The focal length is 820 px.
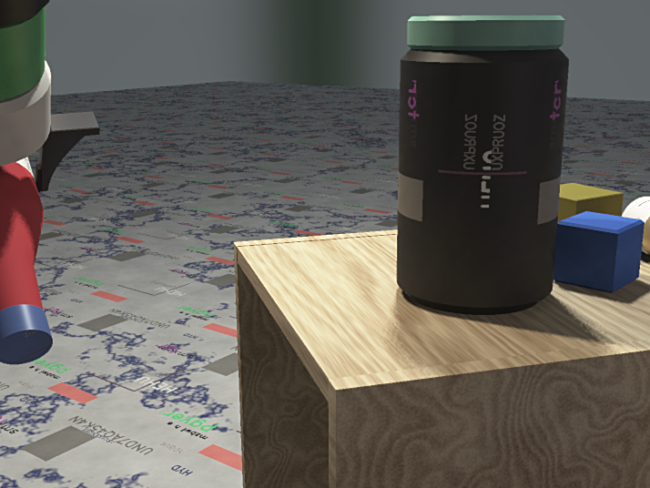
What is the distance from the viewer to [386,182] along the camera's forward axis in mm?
2265

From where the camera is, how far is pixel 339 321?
0.39 metres

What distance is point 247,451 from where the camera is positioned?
1.847 feet

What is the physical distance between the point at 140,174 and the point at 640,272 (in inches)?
82.29

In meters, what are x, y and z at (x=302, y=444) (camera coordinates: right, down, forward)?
(-0.016, 0.141, 0.574)

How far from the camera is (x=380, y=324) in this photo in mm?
387

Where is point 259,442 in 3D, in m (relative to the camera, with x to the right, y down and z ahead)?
(-0.045, 0.137, 0.564)

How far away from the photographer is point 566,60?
1.253 ft

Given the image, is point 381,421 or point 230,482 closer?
point 381,421

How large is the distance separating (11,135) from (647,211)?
0.36 metres

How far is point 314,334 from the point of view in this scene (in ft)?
1.23

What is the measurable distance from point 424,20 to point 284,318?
155 millimetres

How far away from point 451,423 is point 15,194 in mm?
284

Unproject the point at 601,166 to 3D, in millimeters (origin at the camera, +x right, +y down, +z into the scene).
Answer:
(841, -237, 2503)

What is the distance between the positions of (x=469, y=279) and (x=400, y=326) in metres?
0.04

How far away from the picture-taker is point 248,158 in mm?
2684

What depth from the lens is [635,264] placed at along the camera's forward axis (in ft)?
1.46

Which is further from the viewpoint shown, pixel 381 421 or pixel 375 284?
pixel 375 284

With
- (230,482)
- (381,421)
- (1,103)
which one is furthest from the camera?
(230,482)

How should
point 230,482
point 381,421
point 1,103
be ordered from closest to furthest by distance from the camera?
1. point 381,421
2. point 1,103
3. point 230,482

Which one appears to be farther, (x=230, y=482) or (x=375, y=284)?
(x=230, y=482)

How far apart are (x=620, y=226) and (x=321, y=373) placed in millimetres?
191

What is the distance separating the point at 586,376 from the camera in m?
0.35
